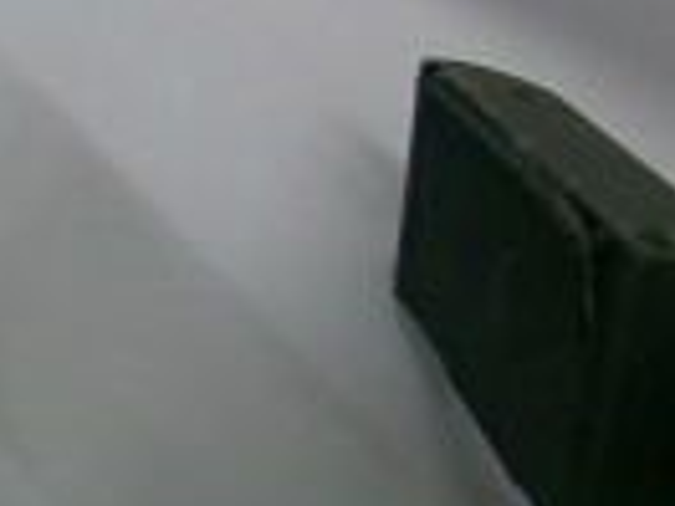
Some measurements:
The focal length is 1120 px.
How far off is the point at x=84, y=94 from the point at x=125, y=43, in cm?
0.8 cm.

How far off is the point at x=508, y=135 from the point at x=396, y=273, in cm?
3.3 cm.

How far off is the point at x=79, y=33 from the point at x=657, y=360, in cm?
7.2 cm.

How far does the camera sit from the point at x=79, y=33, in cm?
11.9 cm.

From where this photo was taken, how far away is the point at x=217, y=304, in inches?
4.3 in.

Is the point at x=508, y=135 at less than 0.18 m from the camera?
Yes.

